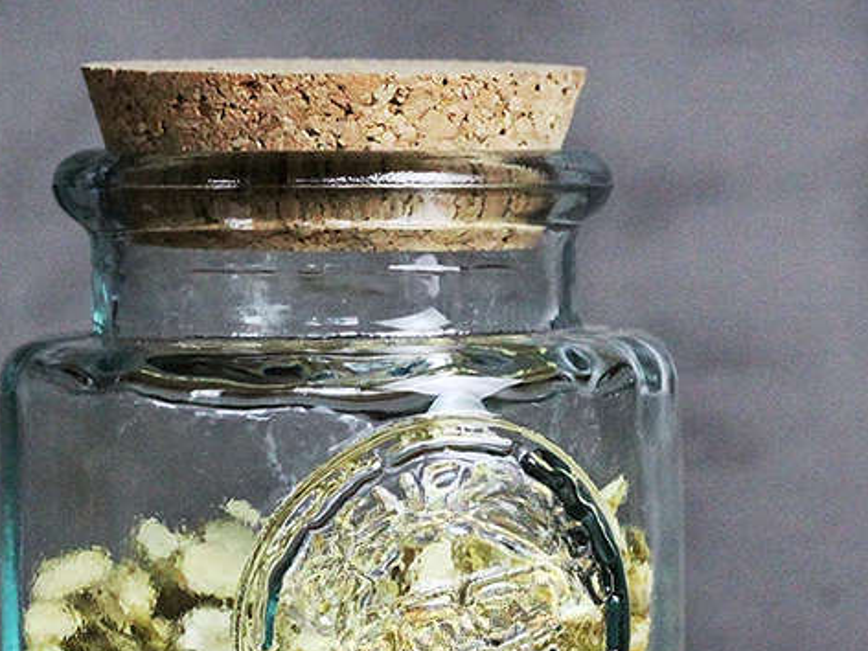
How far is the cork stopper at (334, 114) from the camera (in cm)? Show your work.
Edge pixels: (91, 105), (577, 105)
Real size ~ 5.9 cm
Apparent size = 577 - 91 = 486 px
Focal length ~ 3890 px
Distance = focal length * real size / apparent size = 3890 * 5.9 / 486 = 47.2 cm
